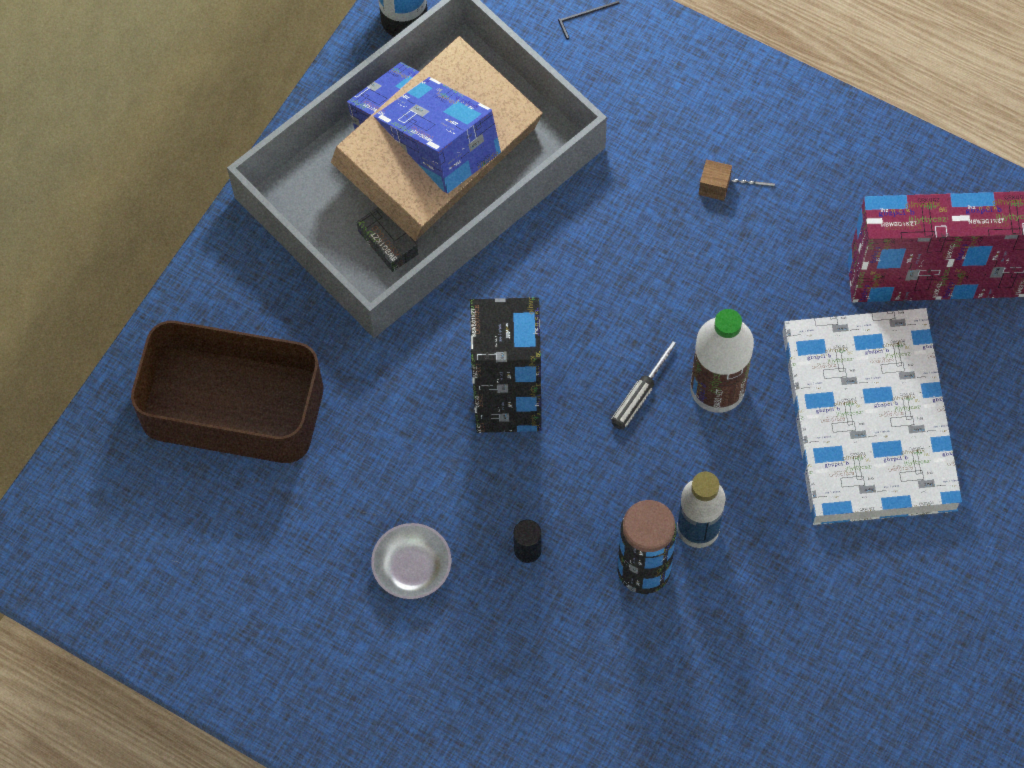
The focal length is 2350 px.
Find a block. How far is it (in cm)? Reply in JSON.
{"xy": [715, 180], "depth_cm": 283.8}
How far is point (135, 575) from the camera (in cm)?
268.0
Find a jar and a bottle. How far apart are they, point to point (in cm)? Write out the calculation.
Jar: pixel (646, 546), depth ≈ 252.4 cm
Bottle: pixel (721, 362), depth ≈ 263.0 cm
Gap across the image ≈ 21.8 cm
Depth gap = 263.0 − 252.4 = 10.6 cm
Distance = √(gap across the image² + depth gap²) = √(21.8² + 10.6²) = 24.2 cm
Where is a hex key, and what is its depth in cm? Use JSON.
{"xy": [581, 14], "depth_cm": 297.0}
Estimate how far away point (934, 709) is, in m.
2.602
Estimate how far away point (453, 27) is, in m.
2.957
